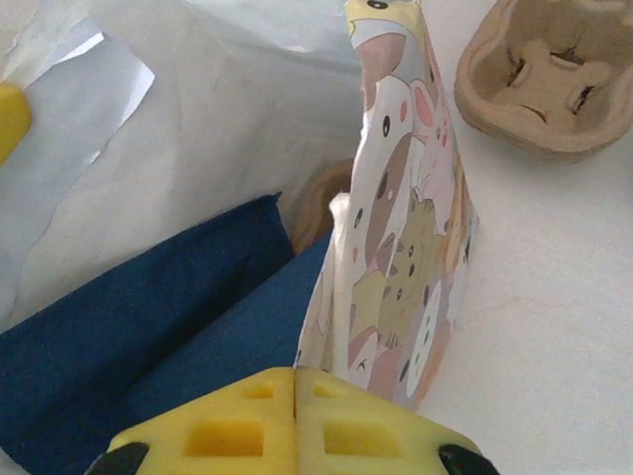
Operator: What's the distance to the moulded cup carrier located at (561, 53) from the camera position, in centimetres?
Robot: Around 32.5 cm.
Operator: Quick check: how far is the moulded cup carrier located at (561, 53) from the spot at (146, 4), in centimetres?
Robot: Approximately 28.2 cm.
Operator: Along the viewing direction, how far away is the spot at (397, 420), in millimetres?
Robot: It's 72 mm away.
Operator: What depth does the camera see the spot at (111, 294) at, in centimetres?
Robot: 20.4 cm, roughly.
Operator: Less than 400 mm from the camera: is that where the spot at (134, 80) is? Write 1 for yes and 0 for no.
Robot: 1
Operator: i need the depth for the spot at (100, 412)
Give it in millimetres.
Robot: Close to 196 mm.
